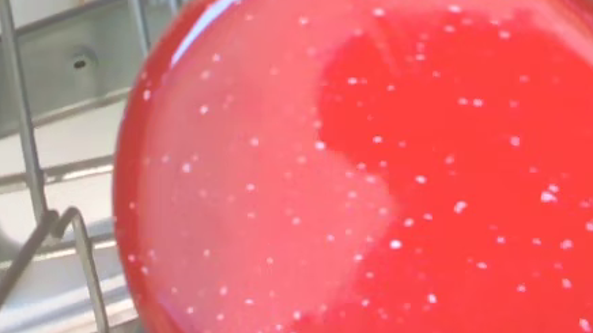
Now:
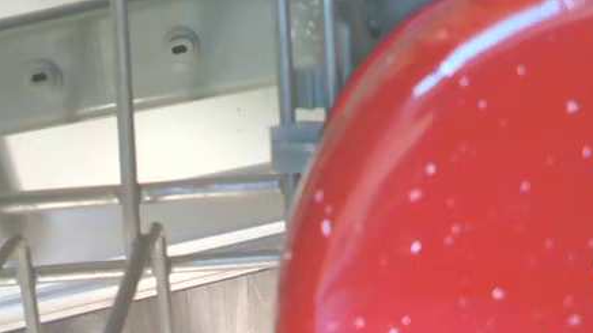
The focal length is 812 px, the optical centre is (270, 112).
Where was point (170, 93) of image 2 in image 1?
[78, 102]
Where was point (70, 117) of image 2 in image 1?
out of view
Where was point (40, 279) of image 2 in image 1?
out of view
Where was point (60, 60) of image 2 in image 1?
out of view
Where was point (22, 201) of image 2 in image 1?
out of view
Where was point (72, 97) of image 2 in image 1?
out of view
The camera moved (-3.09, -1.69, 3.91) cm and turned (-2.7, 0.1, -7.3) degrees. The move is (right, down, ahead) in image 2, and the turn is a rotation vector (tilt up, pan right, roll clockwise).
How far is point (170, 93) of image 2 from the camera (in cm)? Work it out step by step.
Same point in image 1: (78, 102)
Lens distortion: small
With the camera's turn undone = (78, 102) rotated by (2.7, -0.1, 7.3) degrees = (81, 39)
Parallax in x = 81 - 170 = -89 px
Pixels from centre = 81 - 270 = -189 px
Depth = (focal length * move right - pixels from centre * move ahead) / parallax = (812 * (-3.09) - (-189) * 3.91) / (-89) = (-2509.08 - (-738.99)) / (-89) = -1770.09 / (-89) = 19.9 cm
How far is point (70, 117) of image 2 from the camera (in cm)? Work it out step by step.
Same point in image 1: out of view, so can't triangulate
Depth ~ 20.6 cm
